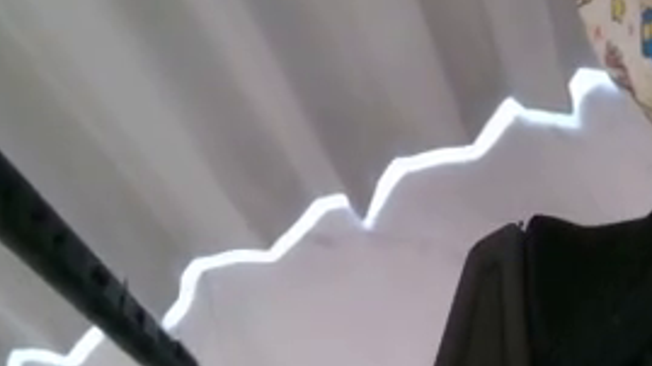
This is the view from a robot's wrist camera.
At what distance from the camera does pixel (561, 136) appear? around 137.7 cm
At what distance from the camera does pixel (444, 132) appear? around 137.5 cm
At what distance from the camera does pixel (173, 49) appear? around 117.8 cm
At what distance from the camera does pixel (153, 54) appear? around 117.5 cm
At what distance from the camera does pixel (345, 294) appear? around 131.4 cm
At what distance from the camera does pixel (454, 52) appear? around 129.3 cm
